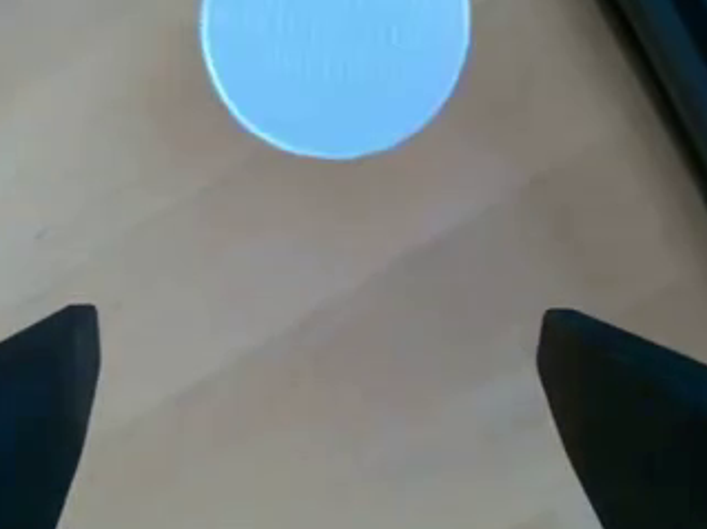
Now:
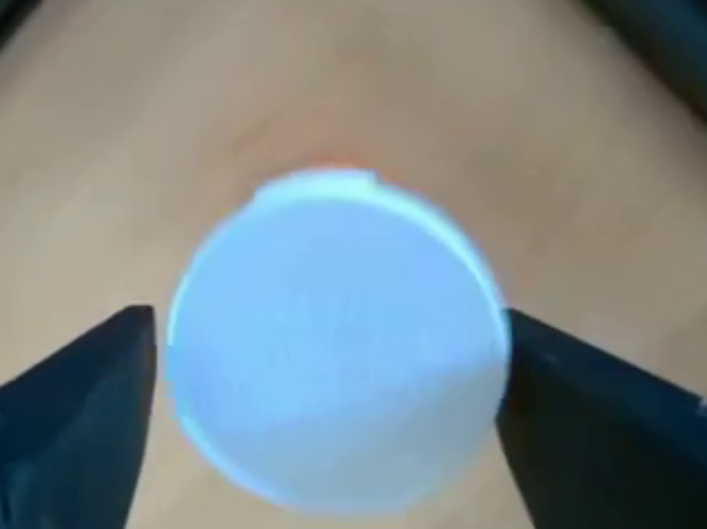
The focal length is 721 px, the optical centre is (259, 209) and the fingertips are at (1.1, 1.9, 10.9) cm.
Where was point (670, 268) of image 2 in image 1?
[550, 117]
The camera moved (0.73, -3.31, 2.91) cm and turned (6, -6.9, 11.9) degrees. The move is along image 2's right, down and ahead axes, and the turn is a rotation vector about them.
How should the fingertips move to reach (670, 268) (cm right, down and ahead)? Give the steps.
In image 1: (550, 117)
Lens distortion: small
With the camera's turn undone = (550, 117) rotated by (-6, 6.9, -11.9) degrees = (633, 120)
Disparity in y = 120 - 268 = -148 px
Pixels from centre = 120 - 209 = -89 px
Depth = (focal length × move down - pixels from centre × move ahead) / disparity = (721 × (-3.31) - (-89) × 2.91) / (-148) = (-2386.51 - (-258.99)) / (-148) = -2127.52 / (-148) = 14.4 cm
Right of the camera = (x - centre x) × depth / focal length = (670 - 259) × 14.4 / 721 = 8.2 cm
Down from the camera = (y - centre y) × depth / focal length = (268 - 209) × 14.4 / 721 = 1.2 cm
Offset = (right, down, depth) - fingertips = (8.2, 1.2, 14.4) - (1.1, 1.9, 10.9) = (7.1, -0.7, 3.5) cm
Would closing now pinch that exact spot? no
